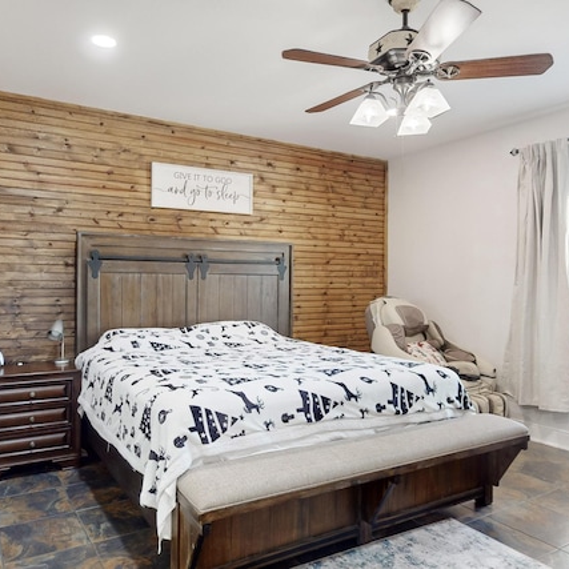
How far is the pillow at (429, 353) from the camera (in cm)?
437.9
